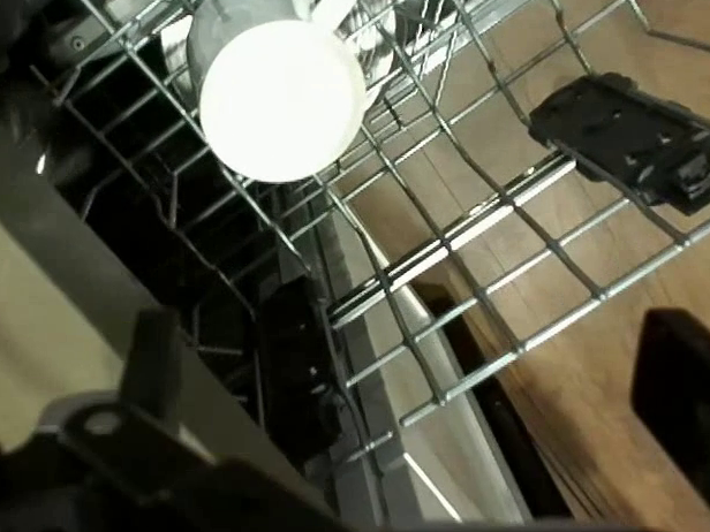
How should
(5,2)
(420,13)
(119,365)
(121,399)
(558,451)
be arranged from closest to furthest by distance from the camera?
(121,399)
(119,365)
(5,2)
(420,13)
(558,451)

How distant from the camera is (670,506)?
148.7 cm

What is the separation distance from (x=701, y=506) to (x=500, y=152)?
73.7cm

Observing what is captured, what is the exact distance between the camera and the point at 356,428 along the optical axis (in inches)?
16.85

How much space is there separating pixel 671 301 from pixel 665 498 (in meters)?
0.37

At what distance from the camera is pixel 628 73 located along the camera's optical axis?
1.21 metres

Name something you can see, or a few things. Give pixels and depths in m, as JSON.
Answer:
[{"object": "cup", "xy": [282, 100], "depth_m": 0.402}]

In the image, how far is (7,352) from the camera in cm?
20.6

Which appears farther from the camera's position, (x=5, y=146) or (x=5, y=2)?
(x=5, y=2)

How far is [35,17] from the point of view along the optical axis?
44.9cm

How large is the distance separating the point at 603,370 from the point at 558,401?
0.274 feet

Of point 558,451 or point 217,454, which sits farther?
point 558,451

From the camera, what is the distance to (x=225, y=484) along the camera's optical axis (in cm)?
9.4

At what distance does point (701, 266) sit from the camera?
1.31 m

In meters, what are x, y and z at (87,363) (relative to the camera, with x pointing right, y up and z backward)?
(-0.069, -0.025, -0.212)

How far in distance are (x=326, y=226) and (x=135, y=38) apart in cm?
17.0

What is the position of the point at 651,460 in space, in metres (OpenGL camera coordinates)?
(0.476, -0.316, -1.445)

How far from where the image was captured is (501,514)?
70.2 cm
